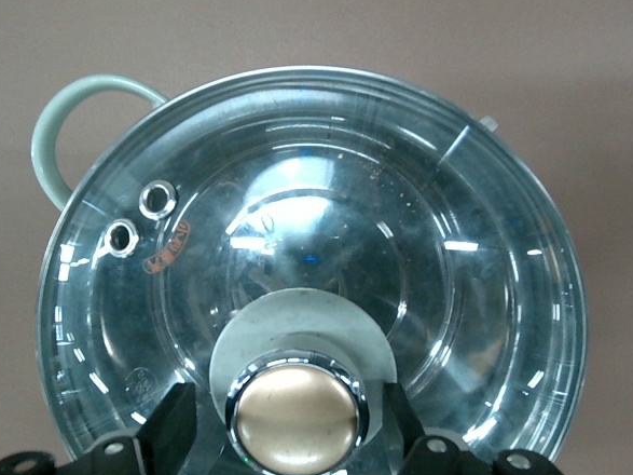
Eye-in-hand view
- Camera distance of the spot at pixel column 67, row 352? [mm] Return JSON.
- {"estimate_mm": 194}
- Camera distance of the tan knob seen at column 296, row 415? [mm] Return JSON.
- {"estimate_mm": 128}
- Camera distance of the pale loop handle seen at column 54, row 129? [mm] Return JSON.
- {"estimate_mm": 191}
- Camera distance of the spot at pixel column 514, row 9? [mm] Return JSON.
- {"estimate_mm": 298}
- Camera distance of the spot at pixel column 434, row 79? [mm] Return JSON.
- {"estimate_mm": 303}
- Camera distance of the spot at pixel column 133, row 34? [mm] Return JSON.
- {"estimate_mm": 294}
